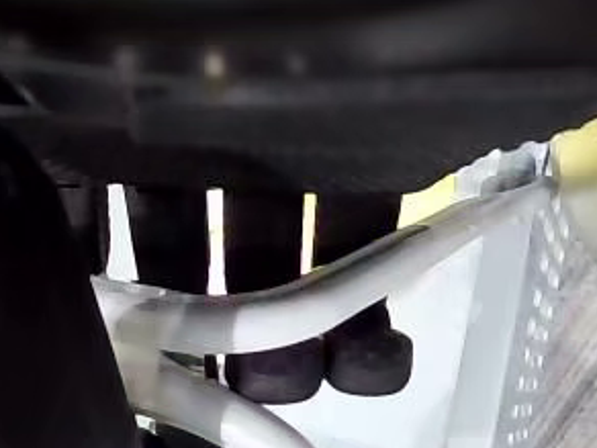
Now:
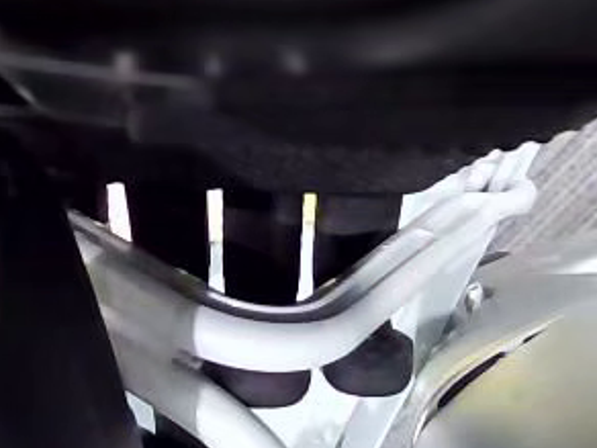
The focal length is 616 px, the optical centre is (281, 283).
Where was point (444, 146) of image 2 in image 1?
on the gripper
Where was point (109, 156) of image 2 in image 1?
on the gripper
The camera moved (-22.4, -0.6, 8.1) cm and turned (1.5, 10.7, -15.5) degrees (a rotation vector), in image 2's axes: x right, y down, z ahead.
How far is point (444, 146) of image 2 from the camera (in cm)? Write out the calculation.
In image 1: it moves with the camera, so can't triangulate
Estimated depth ≈ 6.1 cm
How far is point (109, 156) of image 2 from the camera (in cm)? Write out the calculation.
In image 1: it moves with the camera, so can't triangulate
Estimated depth ≈ 6.1 cm
